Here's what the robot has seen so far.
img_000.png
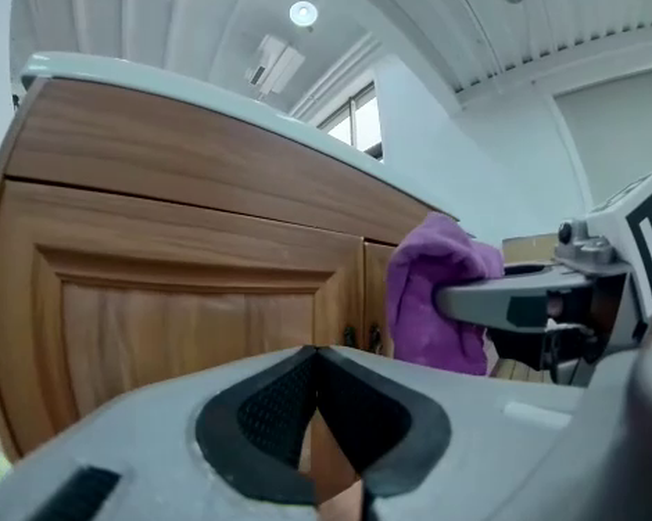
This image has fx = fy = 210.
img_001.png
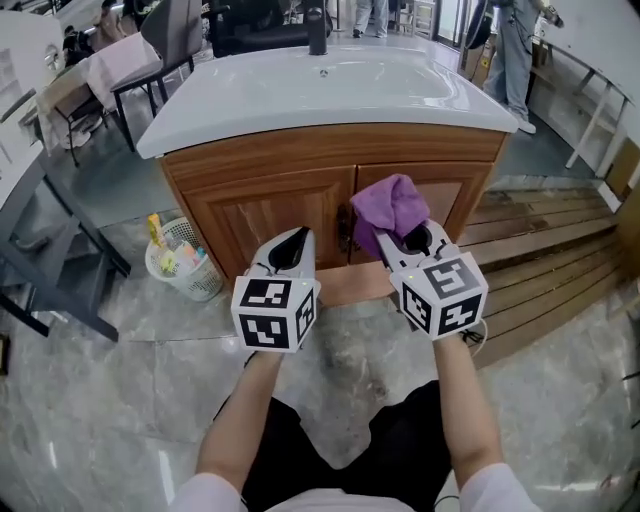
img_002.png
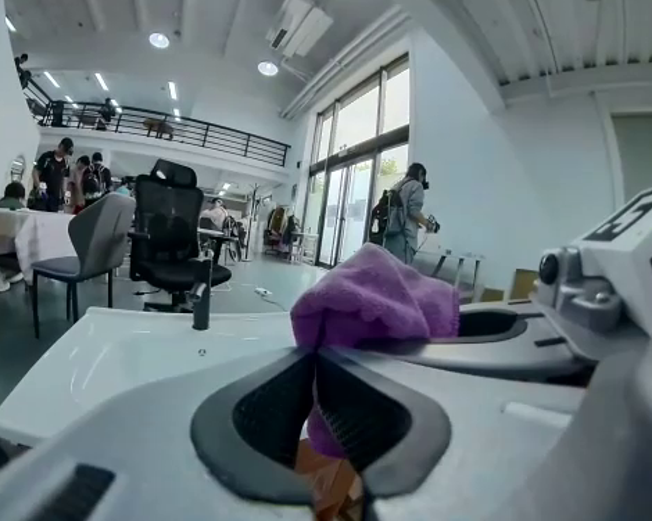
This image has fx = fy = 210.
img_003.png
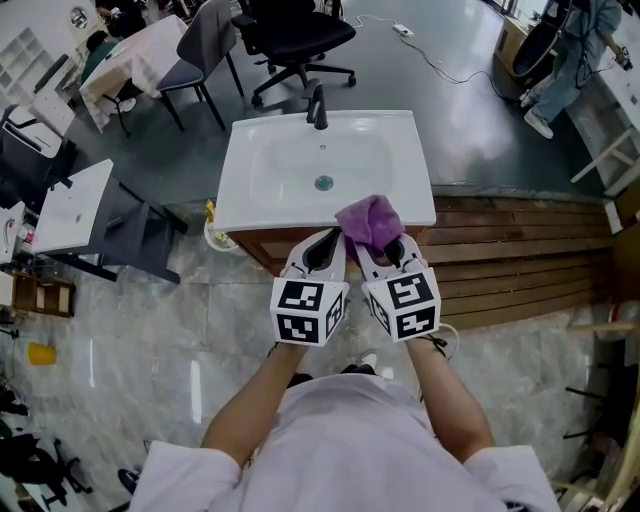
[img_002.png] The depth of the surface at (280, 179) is five hundred seventy-one centimetres.
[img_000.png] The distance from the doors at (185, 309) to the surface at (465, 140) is three hundred six centimetres.
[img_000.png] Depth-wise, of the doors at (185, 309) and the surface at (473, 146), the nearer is the doors at (185, 309).
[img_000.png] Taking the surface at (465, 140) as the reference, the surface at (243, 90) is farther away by two hundred seven centimetres.
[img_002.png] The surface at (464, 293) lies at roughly one hundred sixty-nine centimetres from the camera.
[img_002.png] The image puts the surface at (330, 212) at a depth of four hundred fifty-four centimetres.
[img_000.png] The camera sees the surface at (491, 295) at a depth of eleven centimetres.
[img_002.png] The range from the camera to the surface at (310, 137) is five hundred sixteen centimetres.
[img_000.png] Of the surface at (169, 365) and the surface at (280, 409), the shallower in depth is the surface at (280, 409).
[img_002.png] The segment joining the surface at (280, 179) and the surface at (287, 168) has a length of thirty-nine centimetres.
